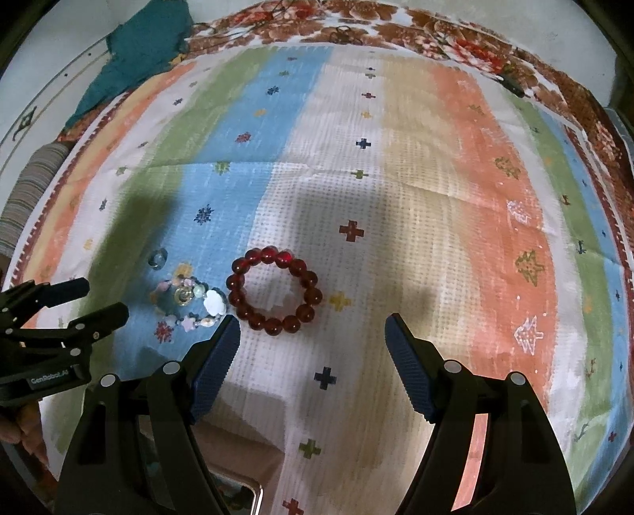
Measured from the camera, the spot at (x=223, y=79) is 33 cm away.
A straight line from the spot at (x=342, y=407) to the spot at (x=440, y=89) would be 45 cm long.
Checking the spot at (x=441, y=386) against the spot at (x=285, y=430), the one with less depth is the spot at (x=441, y=386).
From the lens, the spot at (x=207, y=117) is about 29 cm away.
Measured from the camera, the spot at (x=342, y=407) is 15 cm away.
